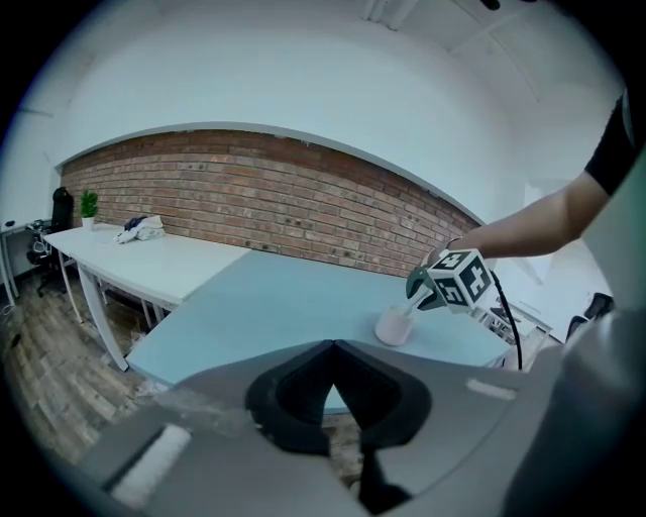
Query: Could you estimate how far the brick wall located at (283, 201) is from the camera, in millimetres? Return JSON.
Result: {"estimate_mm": 779}
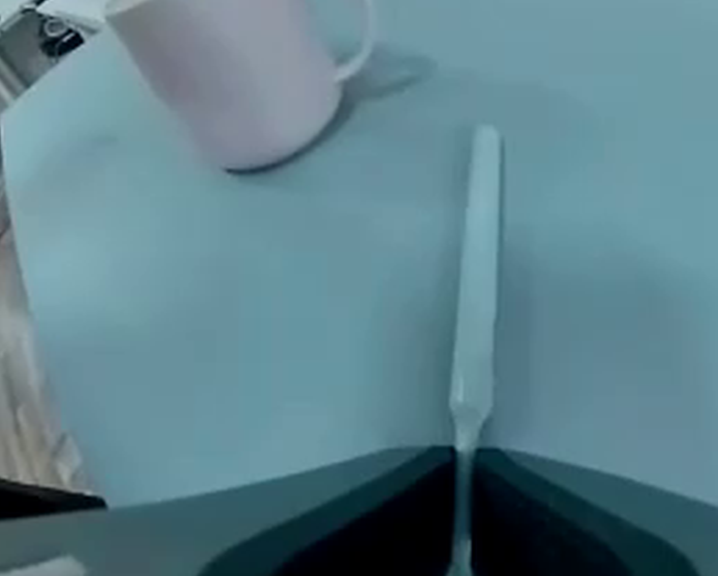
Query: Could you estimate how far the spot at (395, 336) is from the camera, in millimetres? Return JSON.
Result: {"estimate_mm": 122}
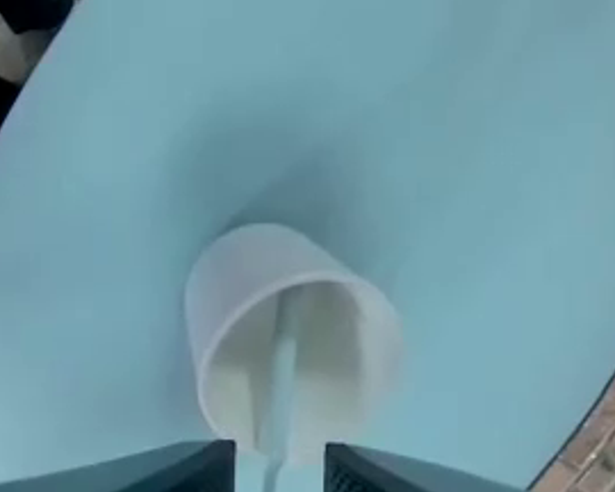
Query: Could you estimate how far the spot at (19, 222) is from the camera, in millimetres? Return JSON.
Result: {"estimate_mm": 145}
